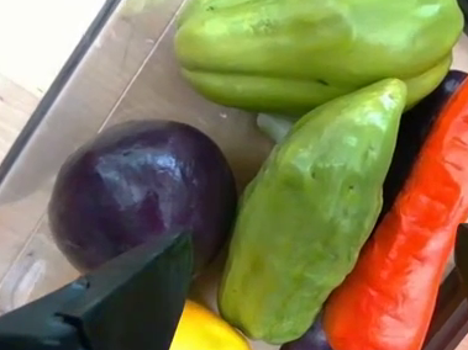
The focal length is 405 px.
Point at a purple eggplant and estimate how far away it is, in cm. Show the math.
Position in the image: (140, 191)
Edges: (51, 198), (235, 190)
Size in pixels = sqrt((235 - 51)^2 + (198 - 190)^2) = 184 px
True size ≈ 6.4 cm
Depth = focal length * true size / size in pixels = 405 * 6.4 / 184 = 14.1 cm
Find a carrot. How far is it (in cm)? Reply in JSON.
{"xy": [429, 204], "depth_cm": 14.7}
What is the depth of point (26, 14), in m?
0.157
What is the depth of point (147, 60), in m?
0.172
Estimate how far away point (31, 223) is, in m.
0.178
